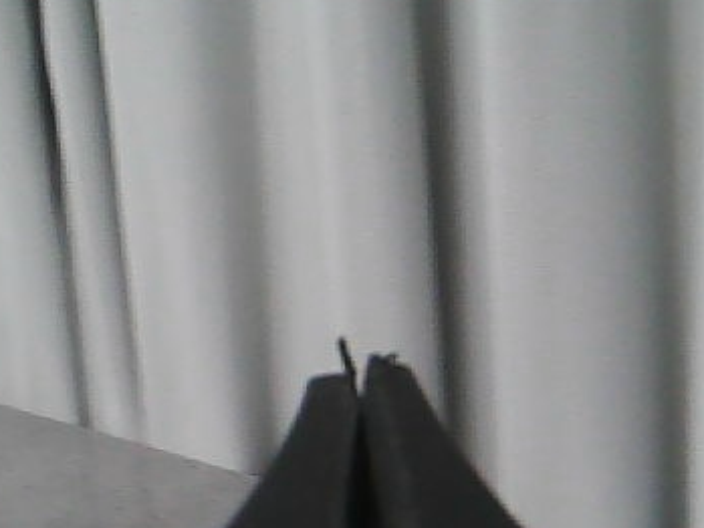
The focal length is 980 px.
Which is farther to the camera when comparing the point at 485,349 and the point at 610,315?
the point at 485,349

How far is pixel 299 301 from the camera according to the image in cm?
72.1

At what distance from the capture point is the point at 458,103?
0.60m

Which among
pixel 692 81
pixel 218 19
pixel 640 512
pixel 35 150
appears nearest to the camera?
pixel 692 81

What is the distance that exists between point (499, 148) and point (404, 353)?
0.16 meters

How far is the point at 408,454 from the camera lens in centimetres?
9.2

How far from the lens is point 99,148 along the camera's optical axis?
74.9 cm

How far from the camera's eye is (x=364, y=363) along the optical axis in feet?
2.14

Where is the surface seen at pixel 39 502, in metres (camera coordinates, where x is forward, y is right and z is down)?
(0.733, -0.224, 0.169)

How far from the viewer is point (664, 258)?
0.57 m

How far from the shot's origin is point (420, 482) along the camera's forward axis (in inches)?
3.43

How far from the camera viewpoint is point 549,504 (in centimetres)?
62.0

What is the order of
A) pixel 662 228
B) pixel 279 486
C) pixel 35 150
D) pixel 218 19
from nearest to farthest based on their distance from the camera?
pixel 279 486
pixel 662 228
pixel 218 19
pixel 35 150

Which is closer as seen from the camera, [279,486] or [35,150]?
[279,486]

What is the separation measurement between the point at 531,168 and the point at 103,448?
17.23 inches

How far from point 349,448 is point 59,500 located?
69.1 centimetres

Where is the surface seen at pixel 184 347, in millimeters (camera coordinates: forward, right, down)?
(753, -126, 62)

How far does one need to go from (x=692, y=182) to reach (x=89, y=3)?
0.45 metres

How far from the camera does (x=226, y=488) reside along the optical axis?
28.86 inches

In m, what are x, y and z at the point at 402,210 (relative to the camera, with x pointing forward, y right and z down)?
(0.617, 0.032, -0.033)

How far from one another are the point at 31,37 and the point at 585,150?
1.539 ft

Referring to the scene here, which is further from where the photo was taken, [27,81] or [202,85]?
[27,81]

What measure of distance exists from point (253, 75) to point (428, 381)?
0.811 ft
